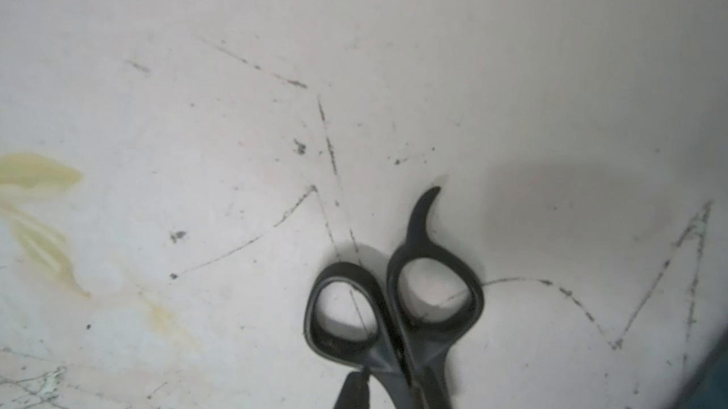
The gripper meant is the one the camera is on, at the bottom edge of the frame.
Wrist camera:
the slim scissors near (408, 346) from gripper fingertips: 2.3 cm.
